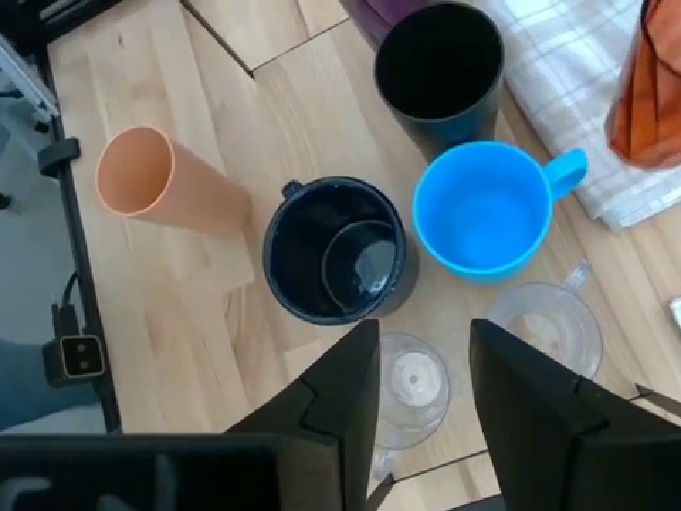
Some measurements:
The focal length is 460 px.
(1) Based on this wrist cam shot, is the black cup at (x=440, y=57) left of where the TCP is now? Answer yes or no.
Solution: No
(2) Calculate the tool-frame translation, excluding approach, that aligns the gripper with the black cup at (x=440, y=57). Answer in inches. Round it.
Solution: Right: 1 in, then up: 3 in
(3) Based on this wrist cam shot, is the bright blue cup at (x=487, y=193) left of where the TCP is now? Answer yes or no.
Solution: No
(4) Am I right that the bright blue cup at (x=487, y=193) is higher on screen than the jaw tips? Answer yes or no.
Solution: Yes
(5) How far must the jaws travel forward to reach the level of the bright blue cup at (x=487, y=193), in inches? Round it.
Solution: 10 in
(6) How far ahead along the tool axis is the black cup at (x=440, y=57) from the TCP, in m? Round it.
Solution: 0.24 m
